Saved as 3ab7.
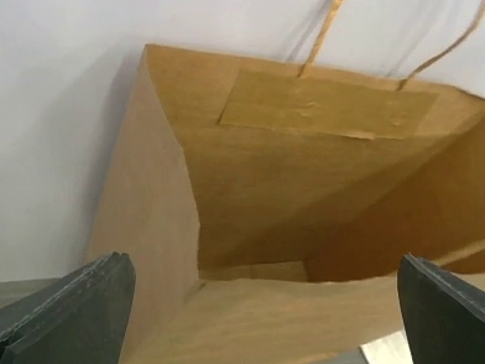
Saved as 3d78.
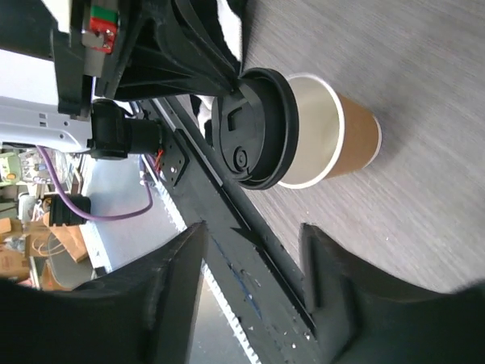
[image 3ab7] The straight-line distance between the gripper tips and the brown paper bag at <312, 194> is 260 mm.
